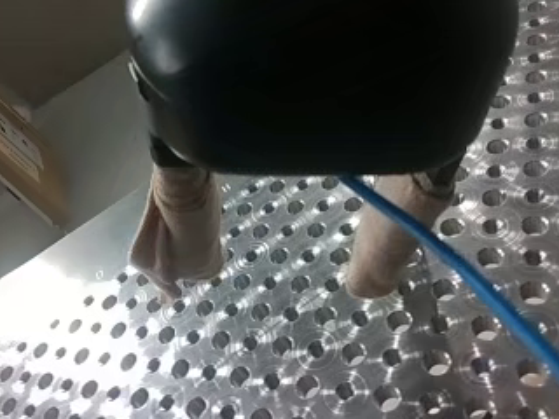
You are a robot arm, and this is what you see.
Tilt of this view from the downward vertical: 48 degrees
